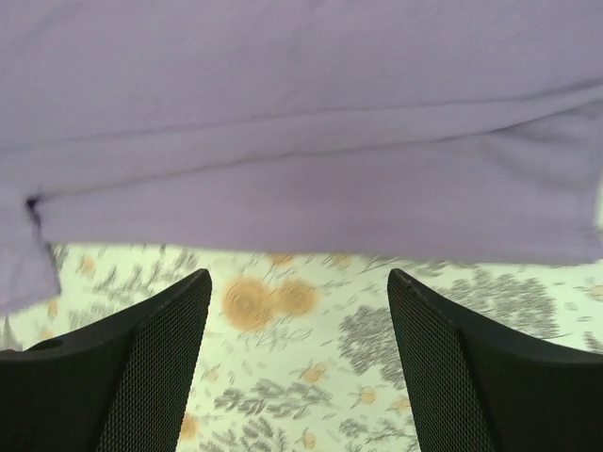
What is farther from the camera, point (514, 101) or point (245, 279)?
point (245, 279)

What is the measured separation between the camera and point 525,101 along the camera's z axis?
235mm

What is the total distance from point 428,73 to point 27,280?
1.275 ft

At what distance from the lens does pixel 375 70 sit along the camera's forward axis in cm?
25.0

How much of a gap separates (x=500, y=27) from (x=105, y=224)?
33.0 cm

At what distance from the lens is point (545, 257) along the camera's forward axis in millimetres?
249

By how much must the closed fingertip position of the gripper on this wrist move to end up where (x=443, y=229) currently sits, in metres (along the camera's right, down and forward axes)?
(0.101, -0.020, 0.110)

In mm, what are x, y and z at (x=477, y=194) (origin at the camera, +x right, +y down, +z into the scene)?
(120, -24, 251)

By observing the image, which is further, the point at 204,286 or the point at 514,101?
the point at 514,101

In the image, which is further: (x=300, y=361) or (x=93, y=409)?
(x=300, y=361)

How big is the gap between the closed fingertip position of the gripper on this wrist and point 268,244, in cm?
14.3

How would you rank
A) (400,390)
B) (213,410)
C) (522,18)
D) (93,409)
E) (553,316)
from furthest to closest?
(213,410) → (400,390) → (553,316) → (522,18) → (93,409)

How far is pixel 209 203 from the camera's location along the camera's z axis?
0.294m

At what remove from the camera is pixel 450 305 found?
4.11 inches

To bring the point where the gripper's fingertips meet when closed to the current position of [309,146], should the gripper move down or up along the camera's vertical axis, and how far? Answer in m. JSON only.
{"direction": "up", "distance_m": 0.080}

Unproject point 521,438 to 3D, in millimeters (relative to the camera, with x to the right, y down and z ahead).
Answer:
(38, 36, 63)

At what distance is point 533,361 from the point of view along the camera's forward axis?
0.060 m

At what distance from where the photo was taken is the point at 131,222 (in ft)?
1.022

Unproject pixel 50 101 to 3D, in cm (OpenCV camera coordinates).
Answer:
(-21.1, -10.8, 30.7)

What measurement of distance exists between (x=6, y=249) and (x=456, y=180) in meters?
0.400

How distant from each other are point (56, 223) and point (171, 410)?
293 mm

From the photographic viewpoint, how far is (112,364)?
0.074m

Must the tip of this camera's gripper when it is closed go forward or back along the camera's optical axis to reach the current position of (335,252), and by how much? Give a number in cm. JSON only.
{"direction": "forward", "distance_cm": 13.0}

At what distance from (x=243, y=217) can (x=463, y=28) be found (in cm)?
19.9

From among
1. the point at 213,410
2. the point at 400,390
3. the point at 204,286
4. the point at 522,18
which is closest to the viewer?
the point at 204,286

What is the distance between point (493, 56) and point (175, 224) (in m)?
0.259

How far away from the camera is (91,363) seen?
0.067m
